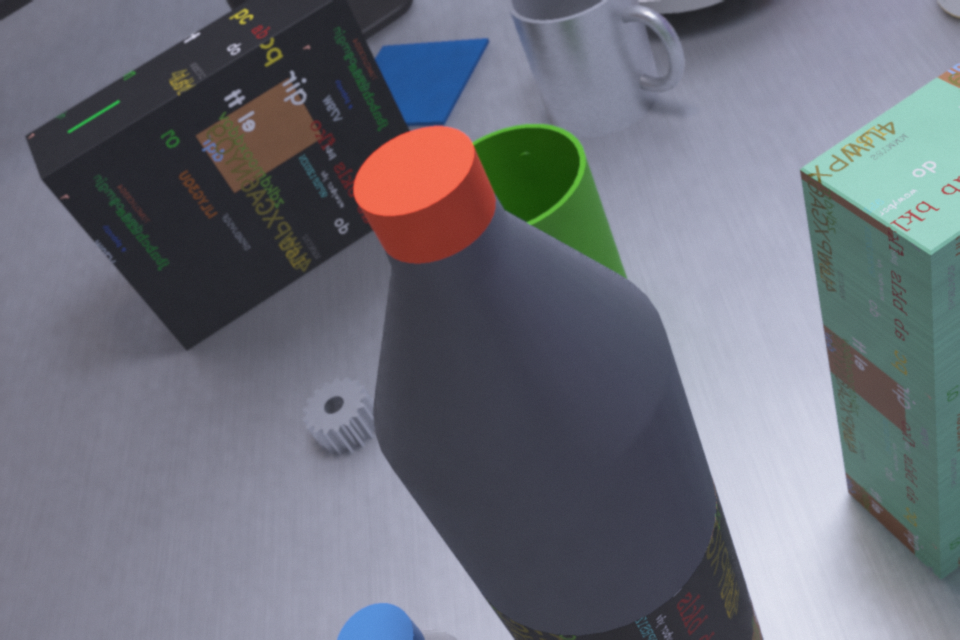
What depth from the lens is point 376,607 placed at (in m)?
0.374

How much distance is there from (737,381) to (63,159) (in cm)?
40.9

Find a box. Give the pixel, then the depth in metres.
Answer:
(226, 159), 0.656 metres

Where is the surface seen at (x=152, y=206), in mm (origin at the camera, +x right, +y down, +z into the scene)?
(-206, -71, 650)

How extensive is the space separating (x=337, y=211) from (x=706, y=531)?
0.452 m

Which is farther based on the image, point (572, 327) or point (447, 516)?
point (447, 516)

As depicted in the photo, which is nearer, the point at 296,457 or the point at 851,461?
the point at 851,461

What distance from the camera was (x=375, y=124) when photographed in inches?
27.29

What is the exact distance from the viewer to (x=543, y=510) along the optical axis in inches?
10.56

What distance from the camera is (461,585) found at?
0.528m

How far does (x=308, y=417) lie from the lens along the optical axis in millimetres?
609

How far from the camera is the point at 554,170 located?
0.590 meters

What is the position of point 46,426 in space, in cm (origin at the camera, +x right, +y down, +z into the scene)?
(-30.1, 7.4, 72.0)

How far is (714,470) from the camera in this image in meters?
0.522

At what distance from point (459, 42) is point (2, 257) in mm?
431

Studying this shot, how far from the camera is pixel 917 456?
1.300 ft

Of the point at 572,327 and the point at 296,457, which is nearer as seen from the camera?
the point at 572,327

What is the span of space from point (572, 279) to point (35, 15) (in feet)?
3.783

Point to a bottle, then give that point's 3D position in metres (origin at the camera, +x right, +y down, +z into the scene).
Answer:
(541,416), at (0.015, 0.024, 0.258)
